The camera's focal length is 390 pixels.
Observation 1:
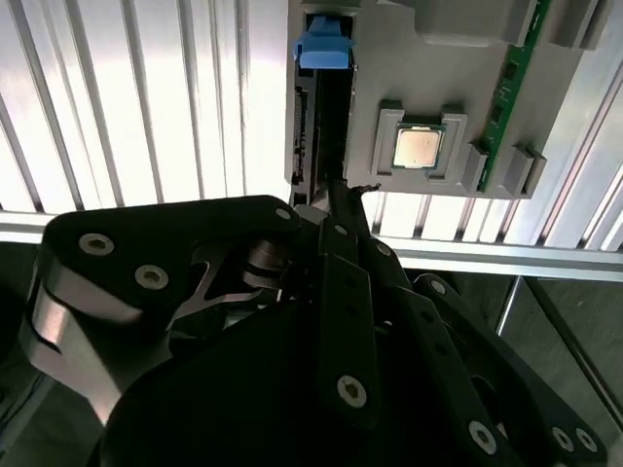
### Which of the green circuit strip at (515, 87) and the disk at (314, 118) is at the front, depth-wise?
The disk

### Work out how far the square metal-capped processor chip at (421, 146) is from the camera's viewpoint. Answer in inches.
11.6 inches

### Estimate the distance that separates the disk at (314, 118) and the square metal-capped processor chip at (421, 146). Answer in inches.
6.6 inches

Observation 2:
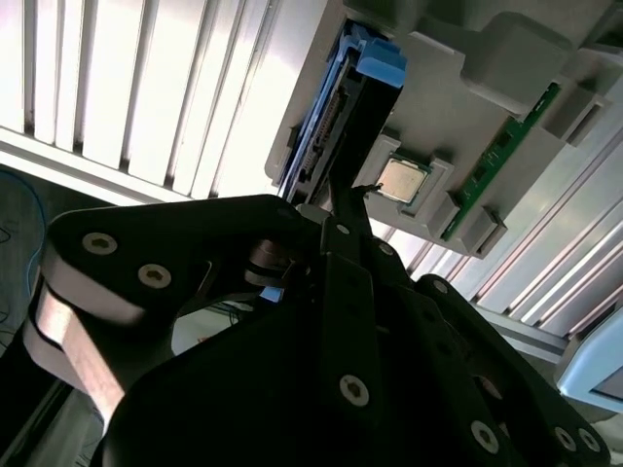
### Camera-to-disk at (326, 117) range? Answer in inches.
5.8 inches

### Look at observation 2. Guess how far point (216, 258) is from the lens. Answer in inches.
3.8 inches

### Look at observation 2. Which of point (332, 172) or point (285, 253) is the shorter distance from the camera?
Point (285, 253)

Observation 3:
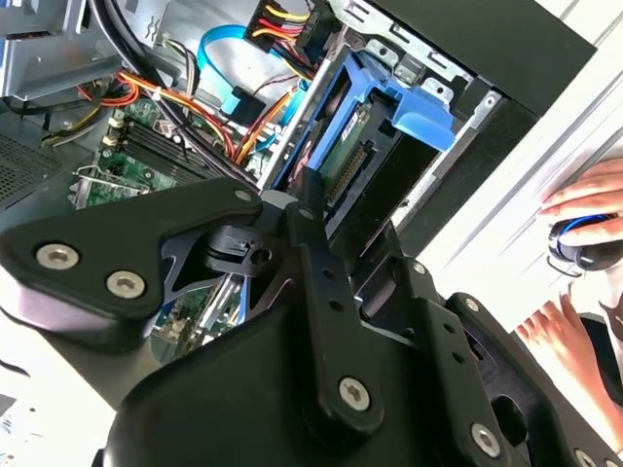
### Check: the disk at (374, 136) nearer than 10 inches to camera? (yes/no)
Yes

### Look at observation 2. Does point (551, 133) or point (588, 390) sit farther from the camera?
Point (588, 390)

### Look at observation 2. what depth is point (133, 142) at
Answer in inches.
12.6 inches

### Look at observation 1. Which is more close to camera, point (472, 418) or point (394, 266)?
Point (472, 418)

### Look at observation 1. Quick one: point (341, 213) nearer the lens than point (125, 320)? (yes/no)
No

